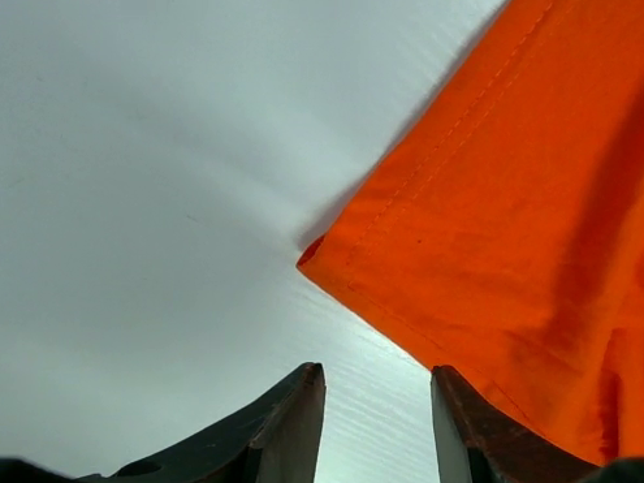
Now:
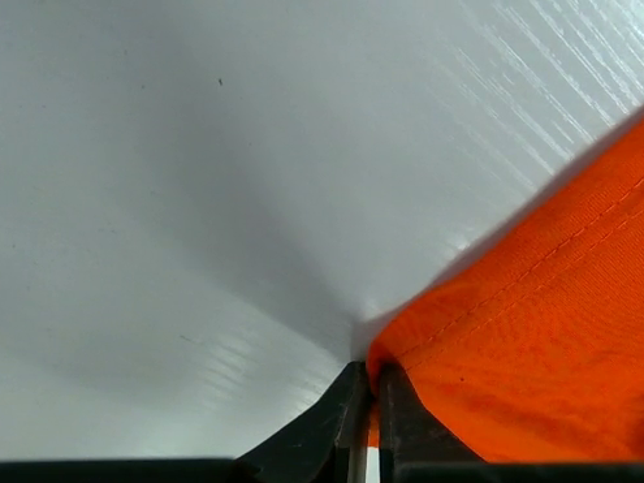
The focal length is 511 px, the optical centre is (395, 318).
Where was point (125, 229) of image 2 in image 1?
[151, 119]
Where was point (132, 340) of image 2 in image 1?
[150, 226]
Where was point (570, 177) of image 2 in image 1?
[463, 55]
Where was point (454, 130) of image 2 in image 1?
[381, 23]
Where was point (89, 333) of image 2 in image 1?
[115, 222]
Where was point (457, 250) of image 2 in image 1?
[394, 120]
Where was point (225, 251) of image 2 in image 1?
[226, 134]
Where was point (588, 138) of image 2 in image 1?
[470, 24]
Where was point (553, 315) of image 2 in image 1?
[470, 170]
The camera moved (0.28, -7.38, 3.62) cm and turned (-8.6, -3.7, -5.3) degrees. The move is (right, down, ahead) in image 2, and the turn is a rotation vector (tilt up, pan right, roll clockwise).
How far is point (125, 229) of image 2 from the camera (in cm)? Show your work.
Same point in image 1: (151, 119)
Lens distortion: small
With the camera's turn undone = (151, 119) rotated by (8.6, 3.7, 5.3) degrees = (197, 10)
Disparity in y = 10 − 229 = -219 px
Pixels from centre = 10 − 318 = -308 px
Depth = (focal length × move down − pixels from centre × move ahead) / disparity = (511 × (-7.38) − (-308) × 3.62) / (-219) = (-3771.18 − (-1114.96)) / (-219) = -2656.22 / (-219) = 12.1 cm
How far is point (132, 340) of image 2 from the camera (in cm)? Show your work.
Same point in image 1: (150, 226)
Lens distortion: small
With the camera's turn undone = (150, 226) rotated by (8.6, 3.7, 5.3) degrees = (193, 126)
Disparity in y = 126 − 340 = -214 px
Pixels from centre = 126 − 318 = -192 px
Depth = (focal length × move down − pixels from centre × move ahead) / disparity = (511 × (-7.38) − (-192) × 3.62) / (-214) = (-3771.18 − (-695.04)) / (-214) = -3076.14 / (-214) = 14.4 cm
